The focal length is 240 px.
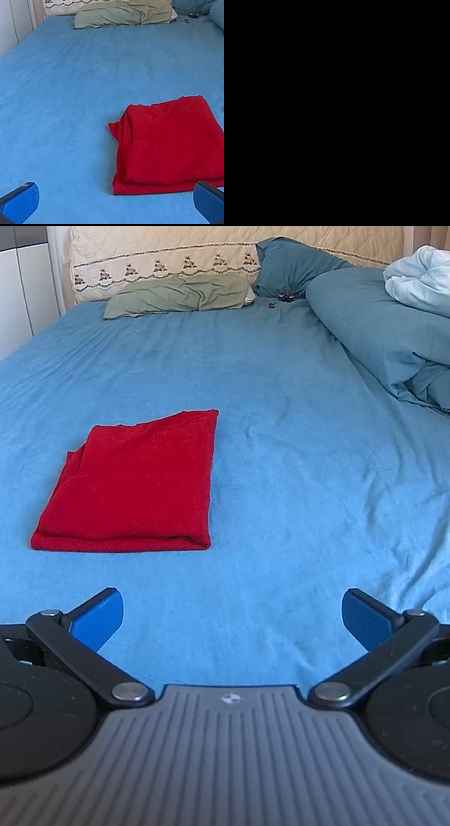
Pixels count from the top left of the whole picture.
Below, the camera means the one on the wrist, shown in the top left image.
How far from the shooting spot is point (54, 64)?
0.937 metres

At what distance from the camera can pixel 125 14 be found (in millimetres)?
1393

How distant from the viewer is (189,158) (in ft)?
1.464

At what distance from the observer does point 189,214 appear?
1.145ft

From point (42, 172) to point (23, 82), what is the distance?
47.1 centimetres

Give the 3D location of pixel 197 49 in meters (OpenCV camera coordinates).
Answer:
(0.364, -0.274, 0.968)

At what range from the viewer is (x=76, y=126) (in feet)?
1.894

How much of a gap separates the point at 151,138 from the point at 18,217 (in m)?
0.414

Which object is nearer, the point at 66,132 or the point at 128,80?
the point at 66,132

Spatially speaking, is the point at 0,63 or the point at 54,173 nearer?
the point at 54,173

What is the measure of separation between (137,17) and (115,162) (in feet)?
3.774

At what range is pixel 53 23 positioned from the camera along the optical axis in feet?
5.256

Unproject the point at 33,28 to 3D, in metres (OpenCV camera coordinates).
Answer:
(-0.669, -0.719, 1.898)

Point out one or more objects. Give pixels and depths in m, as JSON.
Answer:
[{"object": "blue bed sheet", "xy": [54, 106], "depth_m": 0.668}, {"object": "red garment", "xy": [169, 148], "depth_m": 0.477}]

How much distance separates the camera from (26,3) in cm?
186.0

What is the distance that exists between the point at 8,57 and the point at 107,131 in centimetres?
79.3

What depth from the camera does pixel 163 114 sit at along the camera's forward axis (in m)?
0.553

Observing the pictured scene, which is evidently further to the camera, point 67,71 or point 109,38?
point 109,38
